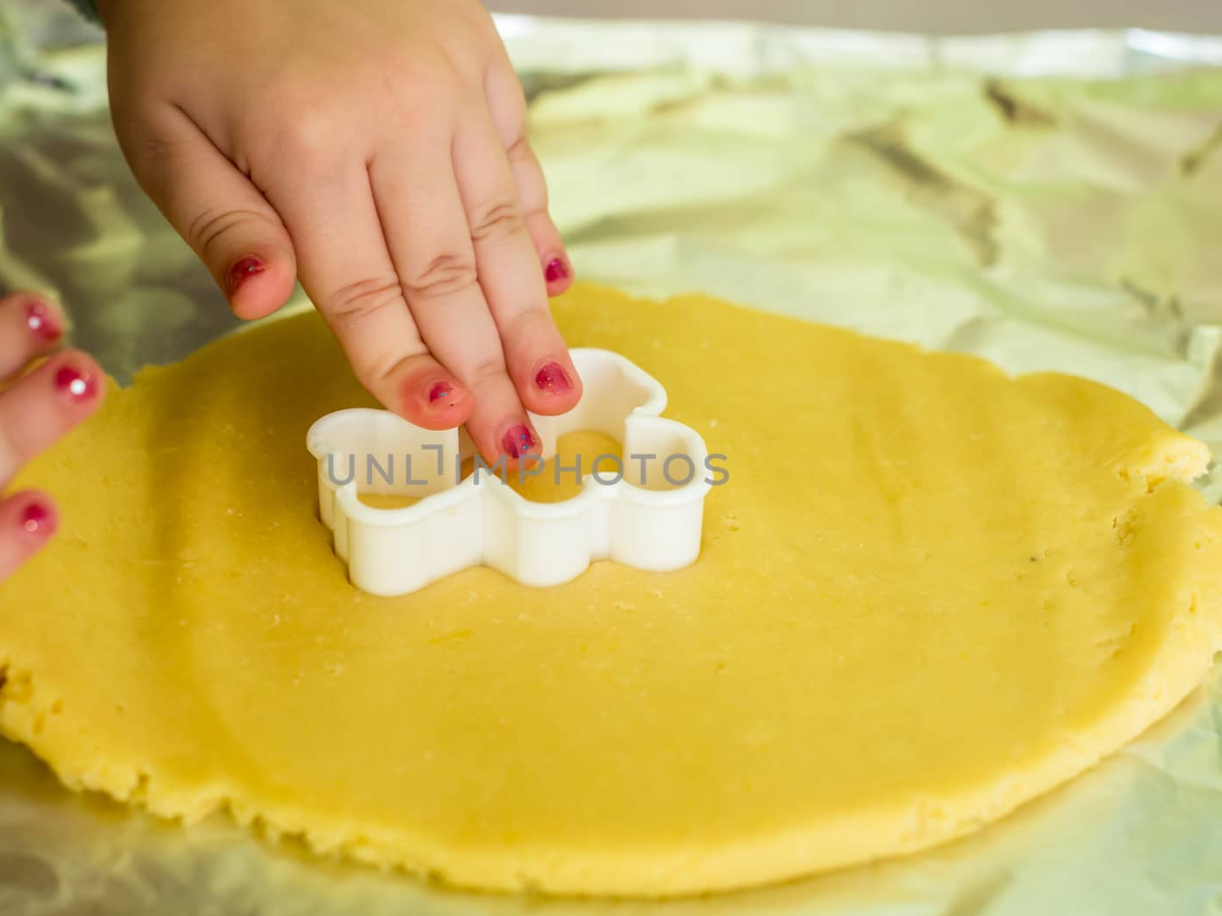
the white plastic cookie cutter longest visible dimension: 6.3 cm.
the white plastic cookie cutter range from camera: 31.2 cm.
